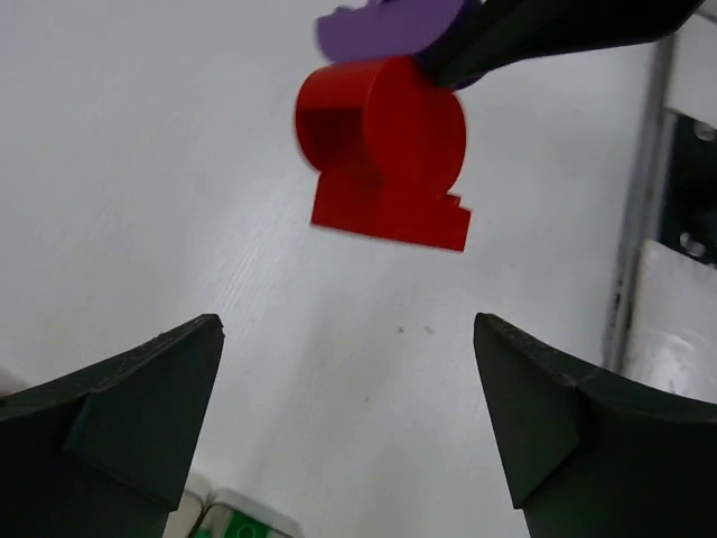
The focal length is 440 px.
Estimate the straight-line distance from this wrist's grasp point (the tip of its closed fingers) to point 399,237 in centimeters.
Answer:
3.5

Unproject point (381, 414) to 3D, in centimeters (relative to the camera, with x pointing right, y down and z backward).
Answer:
(1.8, 12.4, -39.0)

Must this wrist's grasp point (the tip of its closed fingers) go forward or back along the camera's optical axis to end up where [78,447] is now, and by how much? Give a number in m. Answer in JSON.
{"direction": "back", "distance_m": 0.073}

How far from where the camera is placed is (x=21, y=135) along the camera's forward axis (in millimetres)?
386

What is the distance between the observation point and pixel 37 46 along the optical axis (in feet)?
1.350

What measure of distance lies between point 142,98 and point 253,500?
0.381m

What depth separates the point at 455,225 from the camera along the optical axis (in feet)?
0.582

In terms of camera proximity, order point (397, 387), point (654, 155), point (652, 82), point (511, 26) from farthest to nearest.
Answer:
point (652, 82) → point (654, 155) → point (397, 387) → point (511, 26)

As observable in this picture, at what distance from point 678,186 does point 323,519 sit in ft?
1.795

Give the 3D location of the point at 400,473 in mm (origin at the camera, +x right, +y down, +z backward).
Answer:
(34, 172, -379)

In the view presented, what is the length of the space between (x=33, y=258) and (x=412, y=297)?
1.090 feet

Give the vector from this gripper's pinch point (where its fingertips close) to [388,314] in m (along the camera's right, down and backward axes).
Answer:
(0.031, 0.021, -0.267)

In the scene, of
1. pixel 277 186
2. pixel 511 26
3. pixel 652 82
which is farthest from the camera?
pixel 652 82

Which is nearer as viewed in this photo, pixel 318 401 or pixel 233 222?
pixel 318 401

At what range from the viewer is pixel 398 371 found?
40.4 centimetres

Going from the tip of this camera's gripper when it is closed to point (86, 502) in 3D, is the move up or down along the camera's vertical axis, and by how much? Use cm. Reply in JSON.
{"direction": "down", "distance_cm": 2.5}

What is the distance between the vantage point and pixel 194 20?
45.7cm

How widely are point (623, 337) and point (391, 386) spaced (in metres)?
0.268

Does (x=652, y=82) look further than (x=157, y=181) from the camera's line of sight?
Yes

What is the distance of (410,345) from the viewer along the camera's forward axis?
1.354 ft

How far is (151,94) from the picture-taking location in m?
0.424

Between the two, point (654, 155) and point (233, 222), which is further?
point (654, 155)

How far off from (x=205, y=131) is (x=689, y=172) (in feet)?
1.862

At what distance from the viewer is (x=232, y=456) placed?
35.5 centimetres

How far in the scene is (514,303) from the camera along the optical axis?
449 mm

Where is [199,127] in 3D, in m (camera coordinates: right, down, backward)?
(-0.158, -0.145, -0.426)

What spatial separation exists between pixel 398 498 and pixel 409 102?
0.340 m
